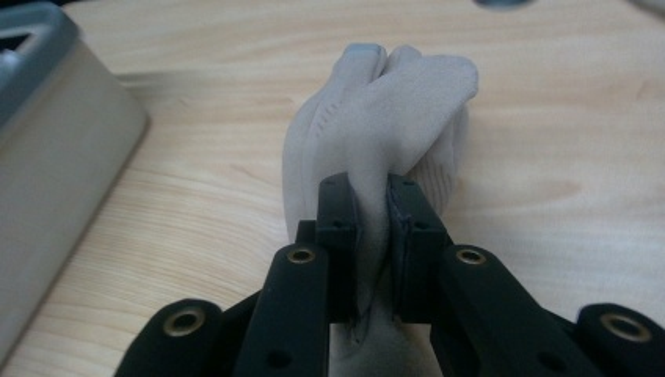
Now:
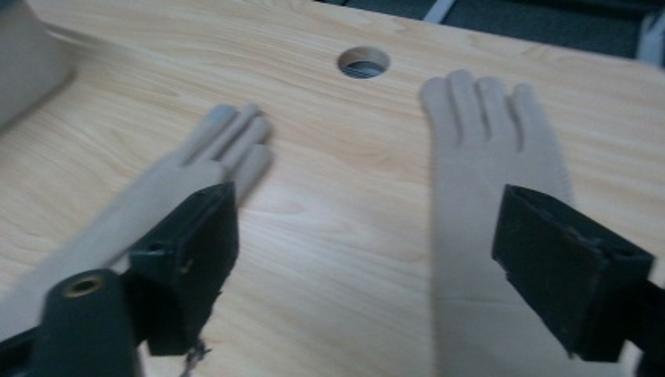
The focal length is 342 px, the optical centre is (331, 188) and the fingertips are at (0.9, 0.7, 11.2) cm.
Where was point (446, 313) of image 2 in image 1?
out of view
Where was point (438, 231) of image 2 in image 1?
out of view
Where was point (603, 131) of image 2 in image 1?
out of view
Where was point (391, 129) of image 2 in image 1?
[617, 50]
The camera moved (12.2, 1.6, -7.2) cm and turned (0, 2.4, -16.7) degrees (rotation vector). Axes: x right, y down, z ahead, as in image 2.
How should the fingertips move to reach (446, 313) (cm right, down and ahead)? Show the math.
In image 1: out of view, so can't triangulate
Depth ≈ 18.0 cm
Right of the camera = (x - centre x) · depth / focal length = (446 - 331) · 18.0 / 342 = 6.1 cm
Down from the camera = (y - centre y) · depth / focal length = (313 - 188) · 18.0 / 342 = 6.6 cm
From the fingertips = (right, down, depth) - fingertips = (6.1, 6.6, 18.0) - (0.9, 0.7, 11.2) = (5.2, 5.9, 6.8) cm
If I closed now, would that point be between the fingertips? no
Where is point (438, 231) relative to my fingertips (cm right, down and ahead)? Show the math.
In image 1: out of view, so can't triangulate
Depth ≈ 20.7 cm
Right of the camera = (x - centre x) · depth / focal length = (438 - 331) · 20.7 / 342 = 6.5 cm
Down from the camera = (y - centre y) · depth / focal length = (231 - 188) · 20.7 / 342 = 2.6 cm
From the fingertips = (right, down, depth) - fingertips = (6.5, 2.6, 20.7) - (0.9, 0.7, 11.2) = (5.6, 1.9, 9.5) cm
If I closed now, would that point be between the fingertips? no
